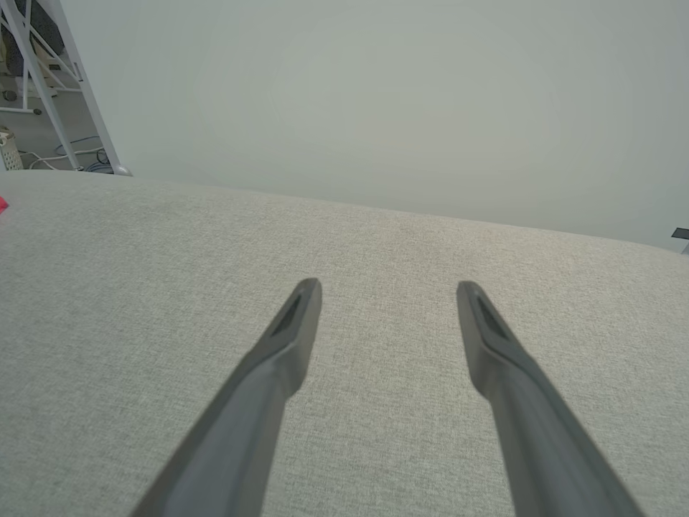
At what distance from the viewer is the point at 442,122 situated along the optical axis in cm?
57.4

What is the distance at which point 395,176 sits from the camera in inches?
25.75

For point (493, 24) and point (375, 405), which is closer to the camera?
point (375, 405)

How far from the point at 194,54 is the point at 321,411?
25.55 inches

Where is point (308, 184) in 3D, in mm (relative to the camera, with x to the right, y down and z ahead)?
(-70, -148, 718)

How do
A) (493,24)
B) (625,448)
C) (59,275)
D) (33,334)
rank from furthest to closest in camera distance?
(493,24), (59,275), (33,334), (625,448)

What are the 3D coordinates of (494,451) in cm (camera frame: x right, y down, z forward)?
(9.1, 11.8, 20.6)

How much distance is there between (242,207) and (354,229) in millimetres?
146

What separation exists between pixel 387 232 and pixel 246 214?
167 millimetres

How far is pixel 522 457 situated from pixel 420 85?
0.589 m

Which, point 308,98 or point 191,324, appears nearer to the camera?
point 191,324

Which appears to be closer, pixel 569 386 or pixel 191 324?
pixel 569 386

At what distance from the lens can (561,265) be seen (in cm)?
35.7

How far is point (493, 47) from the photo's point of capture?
492 millimetres

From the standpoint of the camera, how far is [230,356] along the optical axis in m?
0.261

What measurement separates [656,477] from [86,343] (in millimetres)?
395

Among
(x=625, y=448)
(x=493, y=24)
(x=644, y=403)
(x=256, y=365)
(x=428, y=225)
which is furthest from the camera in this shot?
(x=493, y=24)

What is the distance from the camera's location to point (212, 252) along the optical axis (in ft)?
1.177

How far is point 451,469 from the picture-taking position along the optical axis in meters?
0.200

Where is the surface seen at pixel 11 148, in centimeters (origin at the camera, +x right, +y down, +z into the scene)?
(-114.1, -37.6, 125.4)

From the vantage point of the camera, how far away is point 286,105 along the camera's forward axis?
632mm

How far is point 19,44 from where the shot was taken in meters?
1.145
